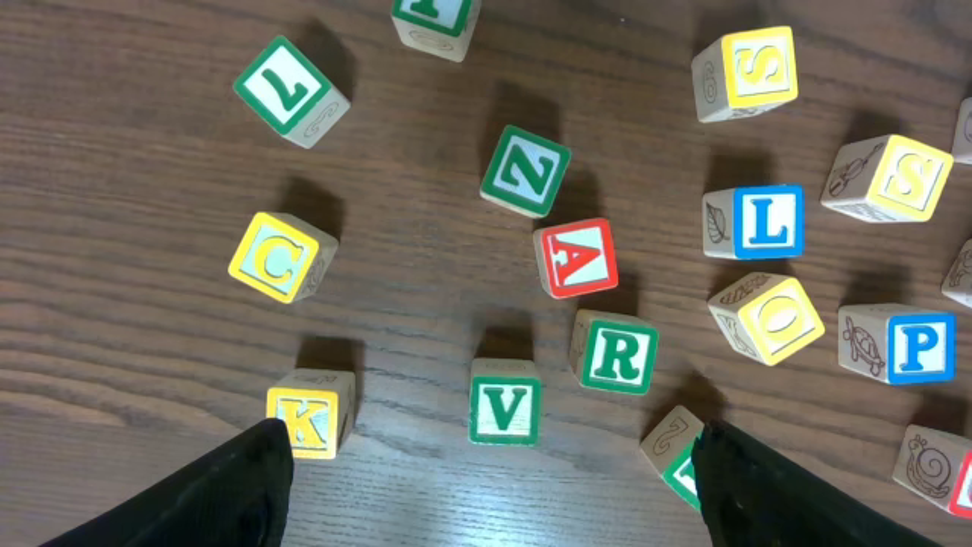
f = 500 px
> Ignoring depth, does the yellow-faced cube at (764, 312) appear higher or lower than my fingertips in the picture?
In the picture, the yellow-faced cube at (764, 312) appears higher than the fingertips.
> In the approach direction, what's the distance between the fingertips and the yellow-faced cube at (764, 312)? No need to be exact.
Looks like 11 centimeters.
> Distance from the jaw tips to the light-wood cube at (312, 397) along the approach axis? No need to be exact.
9 centimeters or so.
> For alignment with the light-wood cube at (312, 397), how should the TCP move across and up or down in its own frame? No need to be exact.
Go 7 centimeters to the left and 7 centimeters down.
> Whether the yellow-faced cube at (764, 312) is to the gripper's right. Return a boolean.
True
